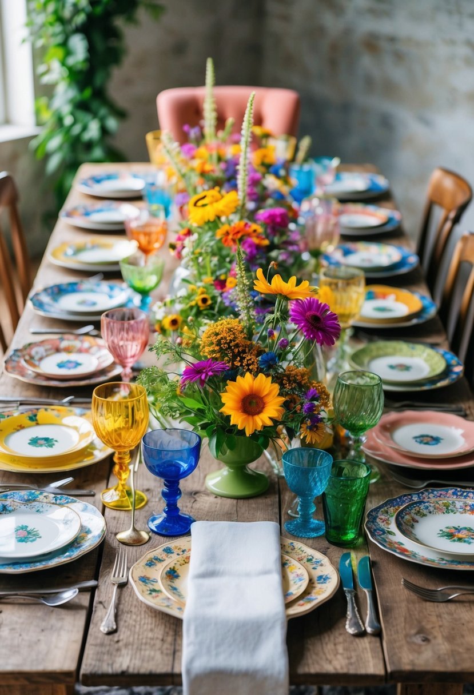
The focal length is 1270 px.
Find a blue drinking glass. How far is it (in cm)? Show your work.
Pixel: (172, 470)
Edges: (170, 535), (171, 430)
Size in pixels = sqrt((171 - 170)^2 + (535 - 430)^2) = 105 px
Real size ≈ 16.1 cm
Distance from the camera = focal length * real size / size in pixels = 1270 * 16.1 / 105 = 194.7 cm
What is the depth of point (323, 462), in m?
1.916
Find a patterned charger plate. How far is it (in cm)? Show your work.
Pixel: (180, 548)
Edges: (130, 575), (338, 578)
Size in pixels = sqrt((338 - 130)^2 + (578 - 575)^2) = 208 px
Real size ≈ 29.8 cm
Distance from the camera = focal length * real size / size in pixels = 1270 * 29.8 / 208 = 182.0 cm
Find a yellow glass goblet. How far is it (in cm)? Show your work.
Pixel: (121, 434)
Edges: (119, 382), (122, 508)
Size in pixels = sqrt((122 - 119)^2 + (508 - 382)^2) = 126 px
Real size ≈ 19.5 cm
Distance from the camera = focal length * real size / size in pixels = 1270 * 19.5 / 126 = 196.5 cm
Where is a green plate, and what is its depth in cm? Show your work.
Pixel: (399, 361)
Edges: (350, 356), (445, 366)
Size in pixels = sqrt((445 - 350)^2 + (366 - 356)^2) = 96 px
Real size ≈ 19.2 cm
Distance from the camera = focal length * real size / size in pixels = 1270 * 19.2 / 96 = 254.0 cm
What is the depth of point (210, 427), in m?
1.942
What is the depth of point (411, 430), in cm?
225.2
